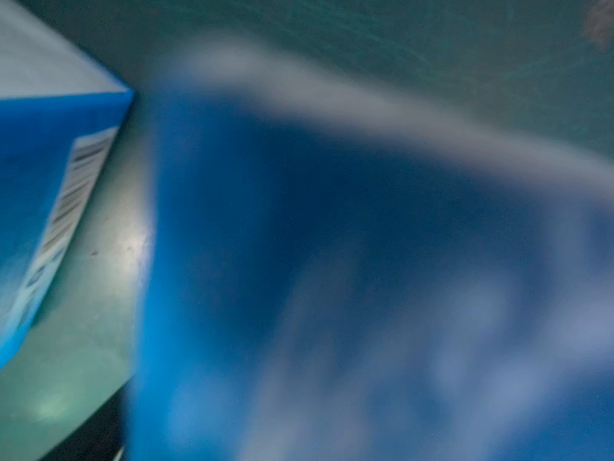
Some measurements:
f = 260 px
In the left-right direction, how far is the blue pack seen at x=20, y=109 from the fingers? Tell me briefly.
Close to 4.7 cm left.
